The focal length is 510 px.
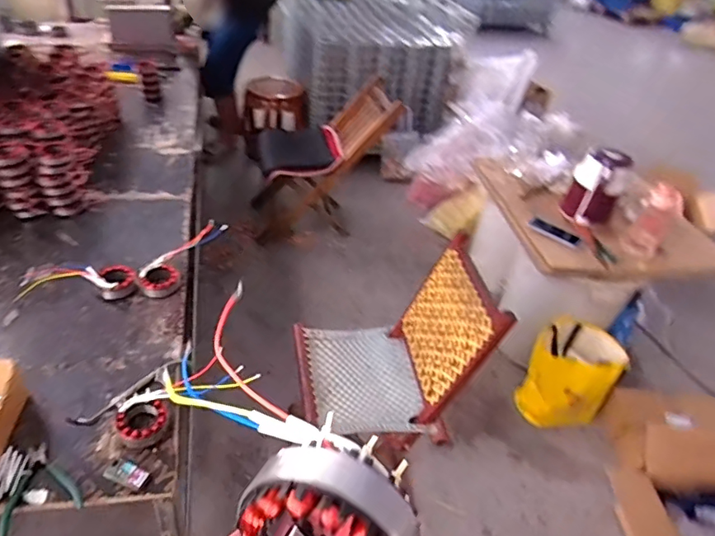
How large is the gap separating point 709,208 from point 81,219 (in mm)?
2460

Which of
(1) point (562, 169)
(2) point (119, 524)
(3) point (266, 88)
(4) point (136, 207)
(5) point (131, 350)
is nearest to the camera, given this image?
(5) point (131, 350)

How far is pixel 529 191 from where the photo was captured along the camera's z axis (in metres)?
1.785

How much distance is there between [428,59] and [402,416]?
1.854 m

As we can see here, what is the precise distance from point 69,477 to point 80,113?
1.119 m

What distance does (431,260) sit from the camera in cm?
217.6

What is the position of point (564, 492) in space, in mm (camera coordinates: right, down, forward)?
(562, 616, 1457)

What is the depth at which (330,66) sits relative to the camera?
2.373 meters

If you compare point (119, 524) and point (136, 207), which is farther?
point (136, 207)

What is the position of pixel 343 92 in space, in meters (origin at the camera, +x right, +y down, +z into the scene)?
(-0.072, -0.853, 2.485)

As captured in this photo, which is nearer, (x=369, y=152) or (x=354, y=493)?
(x=354, y=493)

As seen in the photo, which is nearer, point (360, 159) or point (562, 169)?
point (562, 169)

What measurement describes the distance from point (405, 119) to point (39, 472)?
218.8cm

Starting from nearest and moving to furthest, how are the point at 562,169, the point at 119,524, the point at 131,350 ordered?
1. the point at 131,350
2. the point at 119,524
3. the point at 562,169

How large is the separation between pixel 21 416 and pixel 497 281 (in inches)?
61.98

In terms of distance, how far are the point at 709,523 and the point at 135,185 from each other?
5.751 ft

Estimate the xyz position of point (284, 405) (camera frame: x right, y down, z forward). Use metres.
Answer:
(-0.231, 0.429, 1.578)

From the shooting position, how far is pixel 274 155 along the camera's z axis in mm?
2168

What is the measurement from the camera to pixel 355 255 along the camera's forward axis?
7.112 feet

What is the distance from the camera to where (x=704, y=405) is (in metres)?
1.631

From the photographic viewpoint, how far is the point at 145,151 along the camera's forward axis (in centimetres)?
163.9

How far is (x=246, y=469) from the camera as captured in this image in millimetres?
1412

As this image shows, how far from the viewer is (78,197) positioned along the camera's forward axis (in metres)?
1.276
